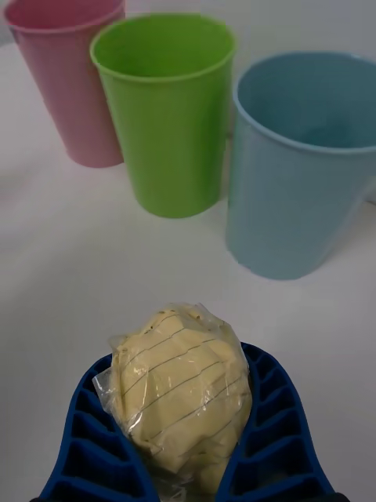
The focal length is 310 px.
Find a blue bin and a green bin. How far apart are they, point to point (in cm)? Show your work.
Blue bin: pixel (305, 147), depth: about 23.9 cm
Green bin: pixel (168, 95), depth: about 31.4 cm
Difference across the image: about 13.6 cm
Depth difference = 31.4 - 23.9 = 7.5 cm
Distance = sqrt(difference across the image^2 + depth difference^2) = sqrt(13.6^2 + 7.5^2) = 15.5 cm
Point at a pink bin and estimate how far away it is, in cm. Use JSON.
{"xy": [56, 44], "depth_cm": 37.9}
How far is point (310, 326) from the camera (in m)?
0.386
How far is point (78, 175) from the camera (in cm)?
55.3
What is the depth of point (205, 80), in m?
0.312
